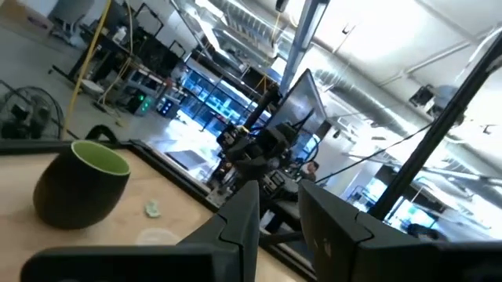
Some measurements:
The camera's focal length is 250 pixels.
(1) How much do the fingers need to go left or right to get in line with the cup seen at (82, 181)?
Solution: 231 mm to the left.
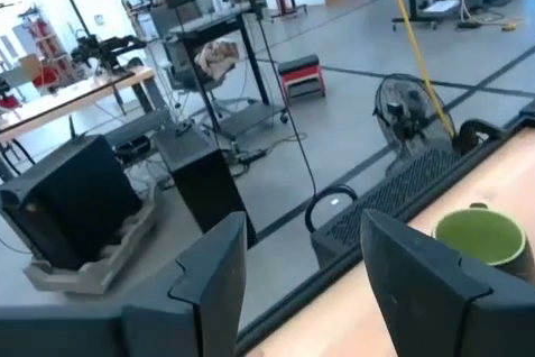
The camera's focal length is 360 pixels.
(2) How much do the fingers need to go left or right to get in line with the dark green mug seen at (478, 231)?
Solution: 224 mm to the right.
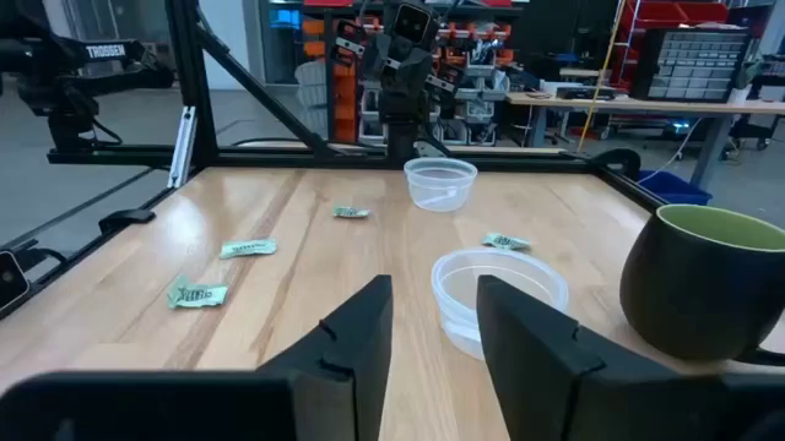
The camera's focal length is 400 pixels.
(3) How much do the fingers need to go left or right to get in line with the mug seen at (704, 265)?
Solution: 202 mm to the right.
